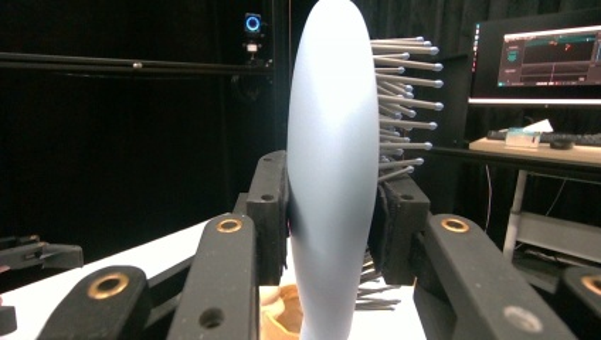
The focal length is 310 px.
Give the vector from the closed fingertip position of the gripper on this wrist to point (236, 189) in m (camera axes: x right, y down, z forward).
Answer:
(-0.327, 0.090, 1.420)

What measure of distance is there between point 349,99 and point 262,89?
1535 millimetres

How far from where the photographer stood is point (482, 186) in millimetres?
1538

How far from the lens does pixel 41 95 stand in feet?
2.992

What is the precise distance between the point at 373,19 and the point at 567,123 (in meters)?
1.361

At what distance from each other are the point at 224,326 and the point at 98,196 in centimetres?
124.8

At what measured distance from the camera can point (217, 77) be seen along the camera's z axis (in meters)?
1.344

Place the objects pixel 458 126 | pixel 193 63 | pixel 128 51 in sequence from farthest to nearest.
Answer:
pixel 458 126
pixel 193 63
pixel 128 51

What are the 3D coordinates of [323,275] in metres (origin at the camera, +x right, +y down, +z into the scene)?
(0.006, 0.028, 0.082)

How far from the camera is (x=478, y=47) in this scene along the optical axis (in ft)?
4.481

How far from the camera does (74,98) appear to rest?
38.30 inches

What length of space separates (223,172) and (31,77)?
0.762 m

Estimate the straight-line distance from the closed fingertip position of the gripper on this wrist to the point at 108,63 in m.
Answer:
1.109

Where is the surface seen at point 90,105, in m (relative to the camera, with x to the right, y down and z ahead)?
(-0.691, -0.212, 1.006)

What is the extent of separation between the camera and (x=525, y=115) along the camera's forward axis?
4.474 ft

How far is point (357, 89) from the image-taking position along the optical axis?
72mm

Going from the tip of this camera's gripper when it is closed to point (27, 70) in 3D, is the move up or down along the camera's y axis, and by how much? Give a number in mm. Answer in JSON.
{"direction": "up", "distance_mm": 281}

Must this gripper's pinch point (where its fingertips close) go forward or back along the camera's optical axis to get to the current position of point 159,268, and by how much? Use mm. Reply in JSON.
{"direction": "forward", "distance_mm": 375}

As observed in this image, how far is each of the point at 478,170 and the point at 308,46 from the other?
5.586ft

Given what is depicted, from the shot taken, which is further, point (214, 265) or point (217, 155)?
point (217, 155)

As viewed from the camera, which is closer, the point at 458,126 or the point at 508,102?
the point at 508,102

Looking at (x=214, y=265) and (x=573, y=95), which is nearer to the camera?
(x=214, y=265)

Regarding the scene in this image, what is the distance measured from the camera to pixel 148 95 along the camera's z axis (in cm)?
113.8

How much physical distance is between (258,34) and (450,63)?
945 mm

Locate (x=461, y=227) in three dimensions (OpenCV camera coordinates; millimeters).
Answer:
(39, 14, 74)

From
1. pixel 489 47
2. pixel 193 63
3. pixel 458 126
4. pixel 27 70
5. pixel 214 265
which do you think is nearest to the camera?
pixel 214 265

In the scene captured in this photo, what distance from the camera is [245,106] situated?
149.2cm
